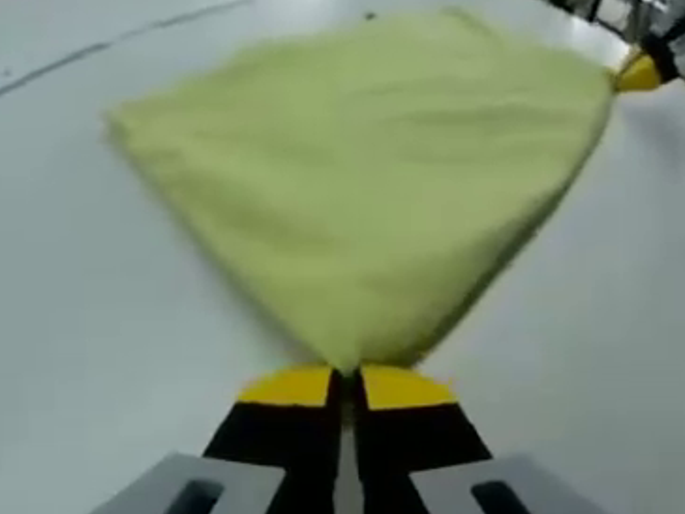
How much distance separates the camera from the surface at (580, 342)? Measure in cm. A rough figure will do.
14
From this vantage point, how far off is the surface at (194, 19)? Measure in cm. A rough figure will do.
29
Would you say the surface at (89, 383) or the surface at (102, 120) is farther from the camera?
surface at (102, 120)
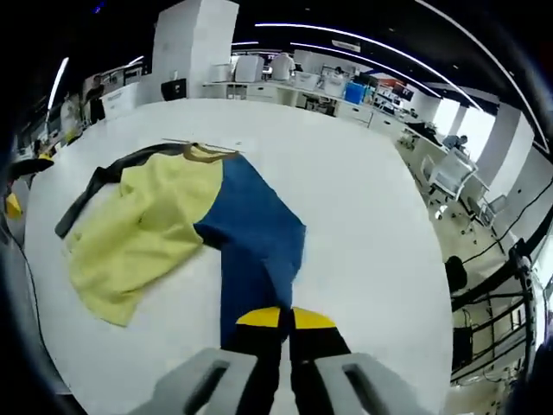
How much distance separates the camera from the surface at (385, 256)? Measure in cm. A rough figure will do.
23
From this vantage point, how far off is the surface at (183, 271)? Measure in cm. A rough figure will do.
17
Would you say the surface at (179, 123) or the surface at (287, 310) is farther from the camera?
surface at (179, 123)
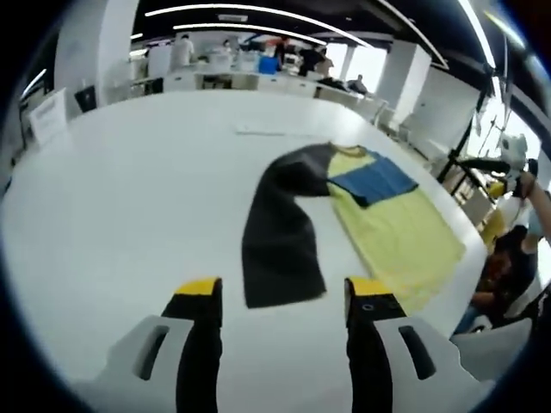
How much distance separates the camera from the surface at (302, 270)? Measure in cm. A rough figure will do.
19
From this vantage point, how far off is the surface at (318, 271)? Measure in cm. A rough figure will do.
20
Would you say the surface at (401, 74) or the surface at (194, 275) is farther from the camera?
surface at (401, 74)
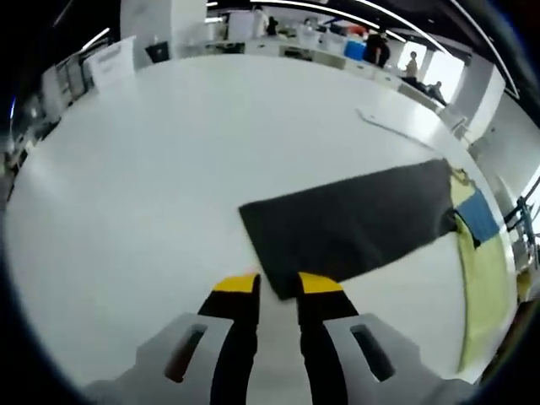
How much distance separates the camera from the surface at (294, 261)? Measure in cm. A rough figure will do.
13
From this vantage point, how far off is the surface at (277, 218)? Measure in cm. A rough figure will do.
15
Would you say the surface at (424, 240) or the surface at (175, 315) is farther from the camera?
surface at (424, 240)
